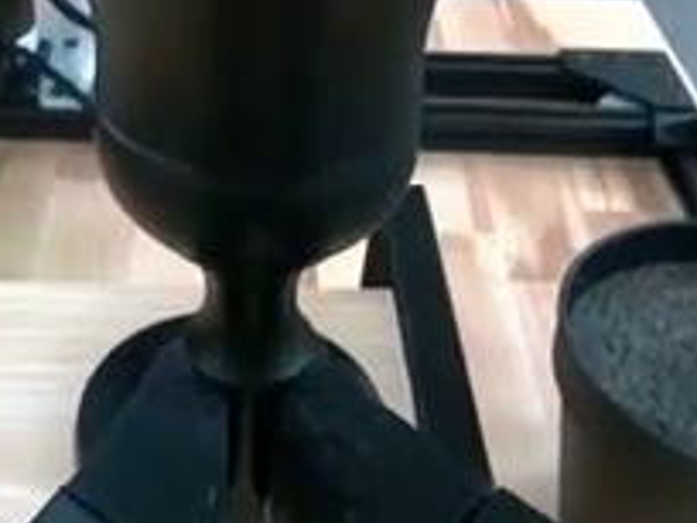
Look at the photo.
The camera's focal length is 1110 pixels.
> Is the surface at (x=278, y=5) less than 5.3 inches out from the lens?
Yes.
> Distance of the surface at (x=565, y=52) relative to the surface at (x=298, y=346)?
Approximately 23.1 inches.
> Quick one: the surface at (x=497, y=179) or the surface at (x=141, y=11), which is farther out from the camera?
The surface at (x=497, y=179).
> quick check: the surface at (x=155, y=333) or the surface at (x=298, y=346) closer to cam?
The surface at (x=298, y=346).
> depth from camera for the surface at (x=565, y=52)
Approximately 26.0 inches.
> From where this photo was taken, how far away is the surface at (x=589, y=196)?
Approximately 23.2 inches.
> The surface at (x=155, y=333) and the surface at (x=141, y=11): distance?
Approximately 7.4 inches.
